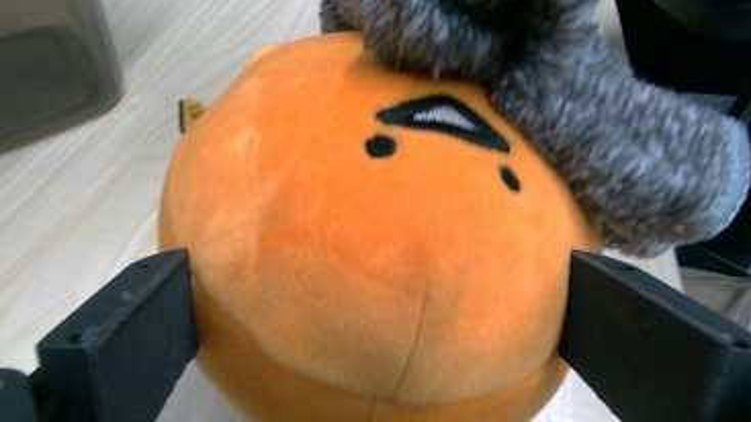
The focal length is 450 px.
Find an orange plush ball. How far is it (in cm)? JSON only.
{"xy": [375, 220], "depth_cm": 7.5}
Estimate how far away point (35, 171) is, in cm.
21.8
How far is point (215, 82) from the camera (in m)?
0.267
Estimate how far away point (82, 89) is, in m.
0.231
